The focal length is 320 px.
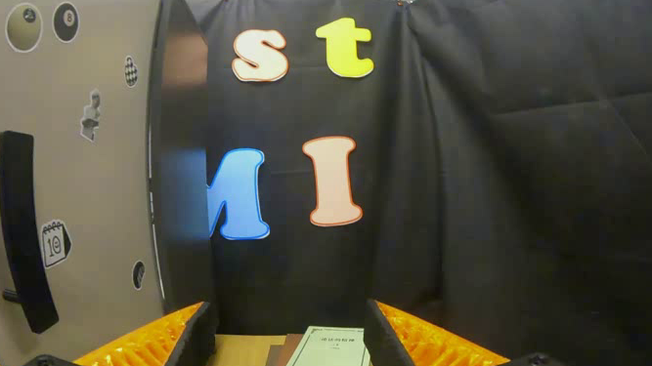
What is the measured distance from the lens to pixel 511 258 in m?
0.627

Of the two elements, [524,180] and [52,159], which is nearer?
[52,159]

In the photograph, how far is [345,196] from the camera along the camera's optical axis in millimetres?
882

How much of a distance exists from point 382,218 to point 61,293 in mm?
810

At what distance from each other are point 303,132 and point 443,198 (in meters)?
0.444

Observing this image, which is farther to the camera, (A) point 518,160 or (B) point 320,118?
(B) point 320,118

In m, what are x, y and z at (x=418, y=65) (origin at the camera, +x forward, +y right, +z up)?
(0.903, 0.307, 0.419)

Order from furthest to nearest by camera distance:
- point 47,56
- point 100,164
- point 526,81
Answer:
1. point 526,81
2. point 100,164
3. point 47,56

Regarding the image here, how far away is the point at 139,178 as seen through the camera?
347 millimetres

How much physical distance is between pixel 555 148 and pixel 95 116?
795mm

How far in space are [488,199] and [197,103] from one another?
71.0 cm

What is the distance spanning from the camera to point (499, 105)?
2.163ft

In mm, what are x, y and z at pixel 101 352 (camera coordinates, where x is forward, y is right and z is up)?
(75, -79, -73)

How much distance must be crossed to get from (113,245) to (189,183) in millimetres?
264

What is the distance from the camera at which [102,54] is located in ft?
0.784

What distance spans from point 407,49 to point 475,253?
2.410 ft

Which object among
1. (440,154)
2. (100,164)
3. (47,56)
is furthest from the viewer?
(440,154)

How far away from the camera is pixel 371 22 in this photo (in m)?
0.946

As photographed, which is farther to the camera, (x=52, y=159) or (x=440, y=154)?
(x=440, y=154)

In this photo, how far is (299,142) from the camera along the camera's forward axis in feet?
2.888

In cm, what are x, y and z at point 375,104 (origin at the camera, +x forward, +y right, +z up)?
(91.4, 15.6, 26.8)

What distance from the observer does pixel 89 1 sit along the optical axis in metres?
0.192

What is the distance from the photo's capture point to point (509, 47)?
617 millimetres
